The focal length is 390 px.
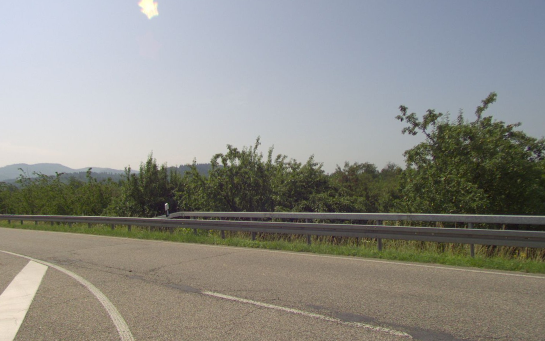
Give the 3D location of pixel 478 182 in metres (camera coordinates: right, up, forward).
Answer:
(6.48, -0.38, 12.84)

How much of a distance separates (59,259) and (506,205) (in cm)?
1320

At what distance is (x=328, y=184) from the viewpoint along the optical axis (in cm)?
2063

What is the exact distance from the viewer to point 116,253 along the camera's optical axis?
11.4m

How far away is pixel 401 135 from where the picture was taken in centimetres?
1344

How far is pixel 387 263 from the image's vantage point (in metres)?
8.31

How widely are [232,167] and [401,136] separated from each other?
8.12 m

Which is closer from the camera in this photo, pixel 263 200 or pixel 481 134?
pixel 481 134

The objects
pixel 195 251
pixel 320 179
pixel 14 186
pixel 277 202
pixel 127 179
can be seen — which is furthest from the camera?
pixel 14 186

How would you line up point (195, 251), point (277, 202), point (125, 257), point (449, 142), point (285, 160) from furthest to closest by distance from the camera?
point (285, 160)
point (277, 202)
point (449, 142)
point (195, 251)
point (125, 257)

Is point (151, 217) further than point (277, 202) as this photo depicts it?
Yes

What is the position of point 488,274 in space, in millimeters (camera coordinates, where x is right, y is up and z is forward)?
(3773, -1780, 7033)

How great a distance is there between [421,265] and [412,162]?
5.41 metres

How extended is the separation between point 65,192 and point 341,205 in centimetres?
3092

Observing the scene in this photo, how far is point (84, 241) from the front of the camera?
50.6 feet

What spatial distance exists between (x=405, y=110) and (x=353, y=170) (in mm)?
20025

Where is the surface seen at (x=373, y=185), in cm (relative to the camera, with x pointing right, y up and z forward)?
(828, -126, 3276)

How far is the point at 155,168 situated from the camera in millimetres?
23398

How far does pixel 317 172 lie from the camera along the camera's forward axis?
65.8 ft

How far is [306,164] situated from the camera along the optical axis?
19.7 meters

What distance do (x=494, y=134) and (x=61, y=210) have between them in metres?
29.3

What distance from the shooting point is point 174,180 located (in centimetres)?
2393

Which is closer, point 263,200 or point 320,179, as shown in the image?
point 263,200
